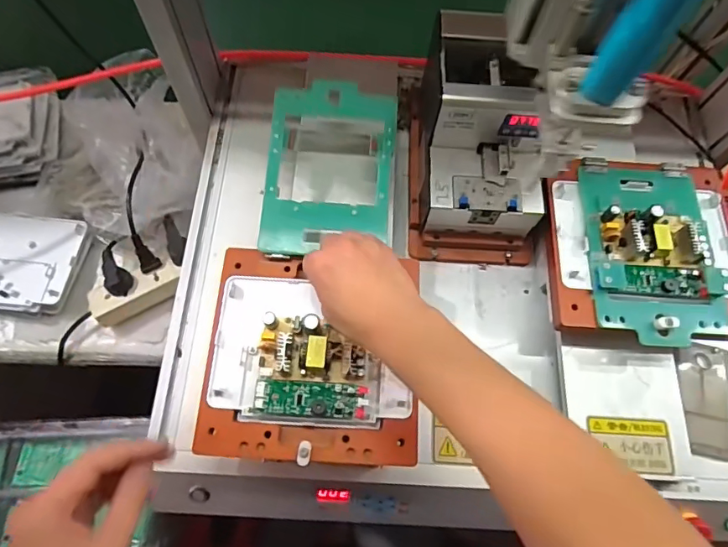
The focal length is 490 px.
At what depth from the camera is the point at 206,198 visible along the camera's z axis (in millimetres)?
592

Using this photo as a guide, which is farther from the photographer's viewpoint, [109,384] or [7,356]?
[109,384]

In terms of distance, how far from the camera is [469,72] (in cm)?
53.3

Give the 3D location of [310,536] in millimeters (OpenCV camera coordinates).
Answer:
(-138, 680, 1259)

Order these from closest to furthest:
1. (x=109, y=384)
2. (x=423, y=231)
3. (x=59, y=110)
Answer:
(x=423, y=231)
(x=59, y=110)
(x=109, y=384)

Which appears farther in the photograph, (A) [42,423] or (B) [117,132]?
(A) [42,423]

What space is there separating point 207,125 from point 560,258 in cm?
45.1

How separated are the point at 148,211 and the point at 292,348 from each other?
37.3 centimetres

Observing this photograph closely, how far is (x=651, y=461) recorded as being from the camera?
1.568 feet

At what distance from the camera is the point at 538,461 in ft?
0.880

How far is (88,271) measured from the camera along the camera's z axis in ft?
2.333

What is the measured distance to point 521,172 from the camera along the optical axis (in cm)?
52.0

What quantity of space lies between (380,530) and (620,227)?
3.726ft

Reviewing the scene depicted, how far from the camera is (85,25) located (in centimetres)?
79.4

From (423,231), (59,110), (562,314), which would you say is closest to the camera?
(562,314)

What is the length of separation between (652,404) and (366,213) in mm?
349

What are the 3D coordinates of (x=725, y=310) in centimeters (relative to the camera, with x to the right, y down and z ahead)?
(36.3, 3.8, 49.0)

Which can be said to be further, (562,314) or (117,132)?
(117,132)

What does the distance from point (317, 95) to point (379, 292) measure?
26.9 centimetres

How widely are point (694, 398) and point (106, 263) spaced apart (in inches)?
28.50

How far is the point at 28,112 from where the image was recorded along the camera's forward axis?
71.3 centimetres

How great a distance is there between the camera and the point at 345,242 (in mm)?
428

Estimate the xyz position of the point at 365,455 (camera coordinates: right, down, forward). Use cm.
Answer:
(0.1, 16.2, 43.5)
